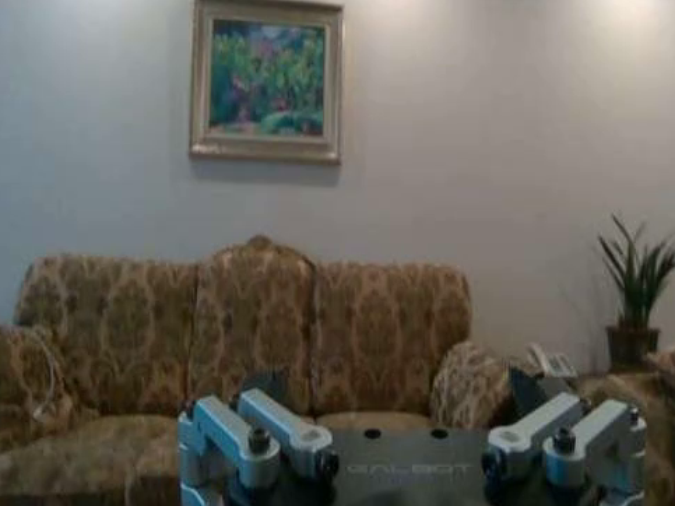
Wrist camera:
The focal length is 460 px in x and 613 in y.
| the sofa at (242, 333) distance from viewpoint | 6.9 ft |
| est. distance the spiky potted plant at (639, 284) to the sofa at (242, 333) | 6.5 ft |
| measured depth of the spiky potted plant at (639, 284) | 7.3 ft |
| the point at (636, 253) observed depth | 7.8 ft |
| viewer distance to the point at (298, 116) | 8.0 ft |
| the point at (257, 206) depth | 8.0 ft |
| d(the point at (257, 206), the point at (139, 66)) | 2.7 ft |
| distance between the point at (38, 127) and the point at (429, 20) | 6.9 ft |
